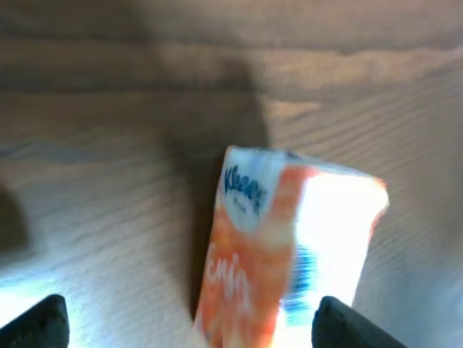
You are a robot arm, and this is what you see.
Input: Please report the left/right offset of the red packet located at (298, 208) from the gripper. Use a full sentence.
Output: Seen from the wrist camera, the red packet located at (298, 208) is offset from the fingertips by 2.9 centimetres to the right.
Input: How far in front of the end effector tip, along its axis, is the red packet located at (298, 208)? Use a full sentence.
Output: The approach-axis offset between the TCP and the red packet located at (298, 208) is 1.4 centimetres.
